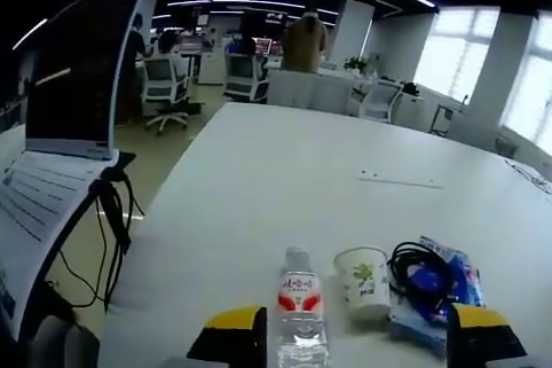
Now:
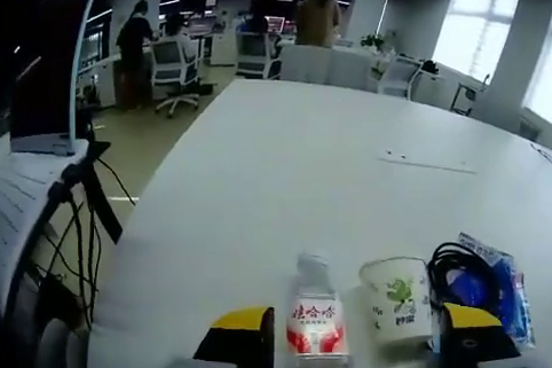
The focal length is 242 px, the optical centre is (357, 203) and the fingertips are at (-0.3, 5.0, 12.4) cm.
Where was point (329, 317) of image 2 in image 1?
[309, 287]
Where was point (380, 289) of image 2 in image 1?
[348, 271]
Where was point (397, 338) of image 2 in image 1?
[361, 306]
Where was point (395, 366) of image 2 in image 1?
[365, 335]
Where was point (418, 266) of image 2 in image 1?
[379, 256]
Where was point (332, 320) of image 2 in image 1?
[312, 289]
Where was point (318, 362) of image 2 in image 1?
[301, 324]
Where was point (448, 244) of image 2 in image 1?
[408, 244]
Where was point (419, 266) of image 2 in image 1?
[380, 256]
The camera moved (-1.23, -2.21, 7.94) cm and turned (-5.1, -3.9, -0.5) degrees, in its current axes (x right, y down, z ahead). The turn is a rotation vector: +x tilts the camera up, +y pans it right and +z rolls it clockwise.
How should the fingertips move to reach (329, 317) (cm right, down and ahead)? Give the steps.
In image 1: (309, 287)
Lens distortion: small
Without the rotation = (309, 287) rotated by (5.1, 3.9, 0.5) degrees = (326, 262)
Disparity in y = 262 − 317 = -55 px
Pixels from centre = 262 − 203 = 59 px
Depth = (focal length × move down − pixels from centre × move ahead) ÷ disparity = (242 × (-2.21) − 59 × 7.94) ÷ (-55) = (-534.82 − 468.46) ÷ (-55) = -1003.28 ÷ (-55) = 18.2 cm
Right of the camera ≈ -2.3 cm
Down from the camera ≈ 9.4 cm
Offset = (right, down, depth) − fingertips = (-2.3, 9.4, 18.2) − (-0.3, 5.0, 12.4) = (-2.0, 4.4, 5.8) cm
If I closed now, would that point be between the fingertips? no
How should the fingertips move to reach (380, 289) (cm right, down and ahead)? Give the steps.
In image 1: (348, 271)
Lens distortion: small
Without the rotation = (348, 271) rotated by (5.1, 3.9, 0.5) degrees = (364, 248)
Disparity in y = 248 − 289 = -41 px
Pixels from centre = 248 − 203 = 45 px
Depth = (focal length × move down − pixels from centre × move ahead) ÷ disparity = (242 × (-2.21) − 45 × 7.94) ÷ (-41) = (-534.82 − 357.3) ÷ (-41) = -892.12 ÷ (-41) = 21.8 cm
Right of the camera ≈ 2.2 cm
Down from the camera ≈ 8.1 cm
Offset = (right, down, depth) − fingertips = (2.2, 8.1, 21.8) − (-0.3, 5.0, 12.4) = (2.5, 3.1, 9.4) cm
If I closed now, would that point be between the fingertips? no
